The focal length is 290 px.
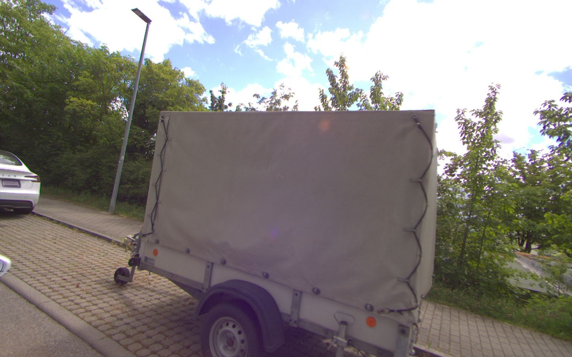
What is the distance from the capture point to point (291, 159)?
2233mm

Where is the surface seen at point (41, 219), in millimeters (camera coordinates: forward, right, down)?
(6892, -5759, 749)

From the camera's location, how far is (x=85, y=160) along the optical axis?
11.1m

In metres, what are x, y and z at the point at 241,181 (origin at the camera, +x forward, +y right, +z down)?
(2.45, -0.38, -0.04)

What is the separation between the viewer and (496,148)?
20.4ft

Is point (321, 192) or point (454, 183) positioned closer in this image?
point (321, 192)

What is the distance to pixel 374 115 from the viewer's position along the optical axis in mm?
1984

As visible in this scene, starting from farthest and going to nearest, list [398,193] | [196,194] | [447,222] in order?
[447,222], [196,194], [398,193]

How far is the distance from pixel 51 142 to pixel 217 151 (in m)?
12.8

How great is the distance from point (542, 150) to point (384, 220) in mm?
40044

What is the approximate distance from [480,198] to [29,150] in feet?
64.7

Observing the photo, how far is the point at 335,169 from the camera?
2.07 m

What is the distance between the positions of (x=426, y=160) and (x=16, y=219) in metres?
8.51

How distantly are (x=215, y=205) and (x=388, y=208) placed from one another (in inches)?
56.2

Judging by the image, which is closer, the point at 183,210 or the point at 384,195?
the point at 384,195

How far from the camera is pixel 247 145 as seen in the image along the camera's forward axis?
8.07ft

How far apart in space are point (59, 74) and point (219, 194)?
14434 mm

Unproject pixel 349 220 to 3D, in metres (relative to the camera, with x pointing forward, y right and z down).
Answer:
(1.97, 0.42, 0.22)

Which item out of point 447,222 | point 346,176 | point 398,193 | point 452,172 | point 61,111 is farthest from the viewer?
point 61,111

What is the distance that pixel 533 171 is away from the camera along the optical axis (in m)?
31.4

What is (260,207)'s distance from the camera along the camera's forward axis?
7.61 ft

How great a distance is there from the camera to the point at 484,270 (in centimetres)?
614

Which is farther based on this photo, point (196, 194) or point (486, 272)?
point (486, 272)
